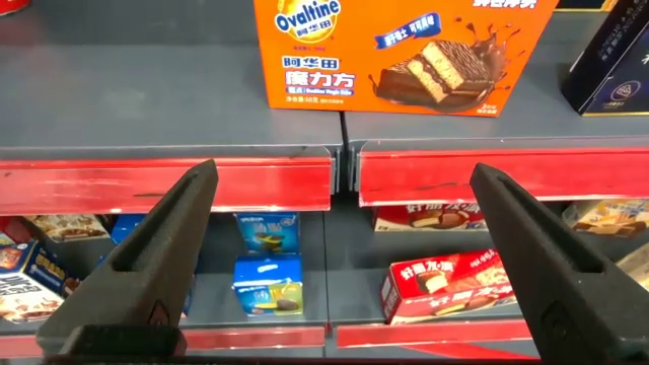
### Estimate how far from the lens the orange box at (406,61) is. In inches, please. Number only.
8.5

### How far back from the lens is pixel (186,132), in inches? Number only.
9.4

### In this picture, how far from the camera is pixel (405,22), in inches? Number only.
7.8

### Does pixel (192,72) appear deeper in the image than pixel (345,308)? Yes or no?
No.

### How far away does pixel (442,314) sit from the point where this was shot, in inches? Number only.
20.5

